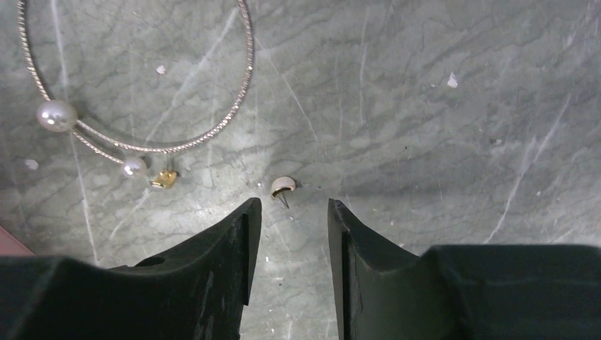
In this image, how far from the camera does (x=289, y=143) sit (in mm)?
153

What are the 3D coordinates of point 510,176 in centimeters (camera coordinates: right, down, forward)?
(10.1, 0.4, 15.0)

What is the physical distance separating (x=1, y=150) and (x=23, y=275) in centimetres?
19.3

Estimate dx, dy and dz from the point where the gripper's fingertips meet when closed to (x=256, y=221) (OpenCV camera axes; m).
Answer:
(-0.018, 0.006, -0.003)

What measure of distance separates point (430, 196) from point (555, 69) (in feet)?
0.252

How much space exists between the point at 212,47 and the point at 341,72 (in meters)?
0.059

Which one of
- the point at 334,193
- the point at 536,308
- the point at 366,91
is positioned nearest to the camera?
the point at 536,308

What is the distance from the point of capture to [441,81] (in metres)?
0.137

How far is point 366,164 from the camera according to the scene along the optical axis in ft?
0.504

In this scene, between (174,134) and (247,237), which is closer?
(247,237)

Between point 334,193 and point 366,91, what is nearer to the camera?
point 366,91

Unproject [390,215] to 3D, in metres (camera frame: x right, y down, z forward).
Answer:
(0.045, 0.025, 0.163)

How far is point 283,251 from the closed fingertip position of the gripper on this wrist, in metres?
0.041

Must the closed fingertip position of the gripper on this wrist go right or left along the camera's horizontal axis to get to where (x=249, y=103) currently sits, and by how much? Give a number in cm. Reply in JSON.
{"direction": "left", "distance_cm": 2.1}

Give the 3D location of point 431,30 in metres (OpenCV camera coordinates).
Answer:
(0.053, -0.059, 0.129)

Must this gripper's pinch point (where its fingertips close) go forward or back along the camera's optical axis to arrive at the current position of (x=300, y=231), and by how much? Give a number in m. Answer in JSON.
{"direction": "forward", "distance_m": 0.022}

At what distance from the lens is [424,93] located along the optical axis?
13.9cm

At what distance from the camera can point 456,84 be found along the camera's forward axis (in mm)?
137

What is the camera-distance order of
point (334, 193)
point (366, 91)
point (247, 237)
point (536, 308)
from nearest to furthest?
point (536, 308)
point (247, 237)
point (366, 91)
point (334, 193)

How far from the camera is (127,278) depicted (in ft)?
0.140

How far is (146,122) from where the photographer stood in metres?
0.155

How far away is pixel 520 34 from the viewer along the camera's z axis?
12.7 cm

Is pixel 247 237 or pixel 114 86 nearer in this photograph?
pixel 247 237

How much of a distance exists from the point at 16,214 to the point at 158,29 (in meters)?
0.147

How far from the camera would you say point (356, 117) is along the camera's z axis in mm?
146

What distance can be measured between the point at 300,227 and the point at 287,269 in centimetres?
3.0

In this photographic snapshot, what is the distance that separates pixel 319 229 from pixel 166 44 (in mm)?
119
